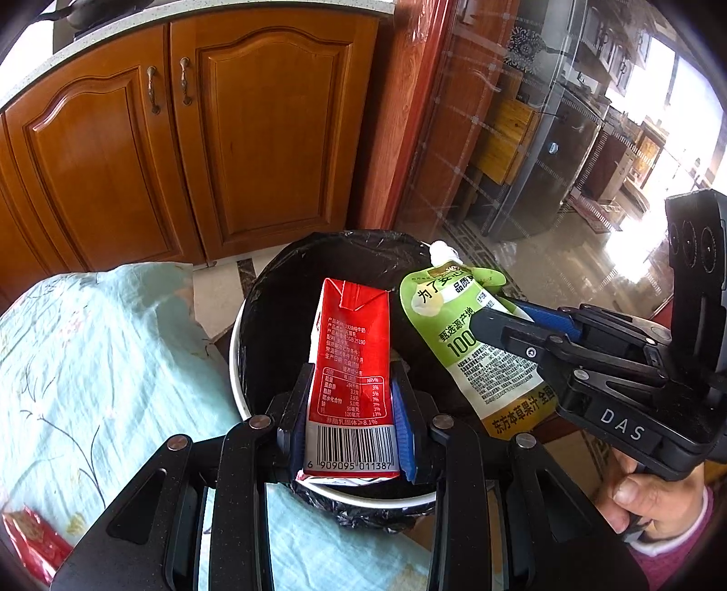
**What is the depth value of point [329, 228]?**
88.1 cm

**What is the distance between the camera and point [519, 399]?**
11.8 cm

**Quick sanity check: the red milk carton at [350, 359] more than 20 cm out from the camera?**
no

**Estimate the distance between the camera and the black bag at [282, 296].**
19.5 cm

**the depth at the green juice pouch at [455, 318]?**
14.8 cm

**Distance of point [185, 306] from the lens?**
23.5 cm

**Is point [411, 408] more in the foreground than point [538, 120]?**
yes

